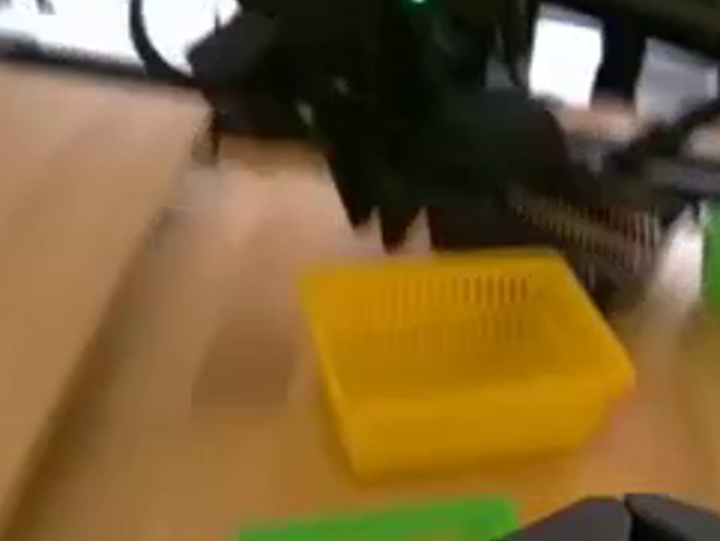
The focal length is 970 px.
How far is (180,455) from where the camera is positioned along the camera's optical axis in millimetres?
445

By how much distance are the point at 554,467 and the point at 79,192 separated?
11.96 inches

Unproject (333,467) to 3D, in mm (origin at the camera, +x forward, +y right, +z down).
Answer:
(448, -11, 91)

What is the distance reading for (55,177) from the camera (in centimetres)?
58.3

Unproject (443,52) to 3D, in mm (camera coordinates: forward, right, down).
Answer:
(459, 40, -100)

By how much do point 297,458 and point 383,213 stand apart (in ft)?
0.453

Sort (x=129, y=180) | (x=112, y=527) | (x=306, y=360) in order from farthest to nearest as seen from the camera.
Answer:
1. (x=129, y=180)
2. (x=306, y=360)
3. (x=112, y=527)

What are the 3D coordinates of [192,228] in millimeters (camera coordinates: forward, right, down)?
(582, -92, -22)

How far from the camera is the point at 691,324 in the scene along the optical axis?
0.578m

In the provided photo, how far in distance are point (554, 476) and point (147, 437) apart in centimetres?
19.0

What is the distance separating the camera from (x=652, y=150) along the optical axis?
0.736m

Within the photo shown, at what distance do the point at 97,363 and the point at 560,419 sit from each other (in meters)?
0.223

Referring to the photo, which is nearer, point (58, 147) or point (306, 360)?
point (306, 360)

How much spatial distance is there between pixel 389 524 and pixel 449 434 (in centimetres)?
5.8

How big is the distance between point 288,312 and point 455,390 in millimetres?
100

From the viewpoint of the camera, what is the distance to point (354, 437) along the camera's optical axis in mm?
428

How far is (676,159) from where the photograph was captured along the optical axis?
745mm

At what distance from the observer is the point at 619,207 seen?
60.1 centimetres

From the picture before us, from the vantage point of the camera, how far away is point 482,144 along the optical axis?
48.2 cm

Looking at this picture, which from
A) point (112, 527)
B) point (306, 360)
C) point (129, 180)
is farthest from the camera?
point (129, 180)

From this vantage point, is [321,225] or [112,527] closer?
[112,527]

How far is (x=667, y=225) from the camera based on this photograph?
637mm

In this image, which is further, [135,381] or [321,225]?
[321,225]
